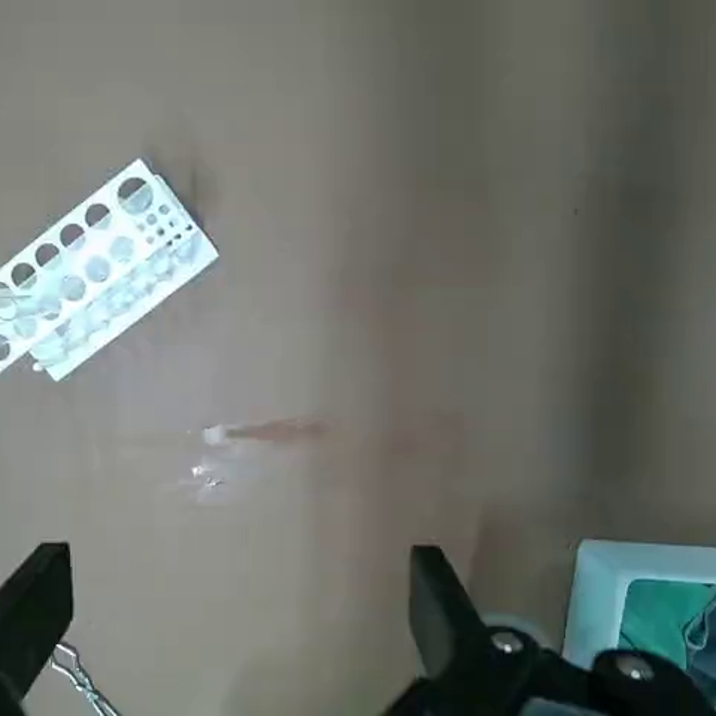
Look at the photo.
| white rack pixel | (79, 270) |
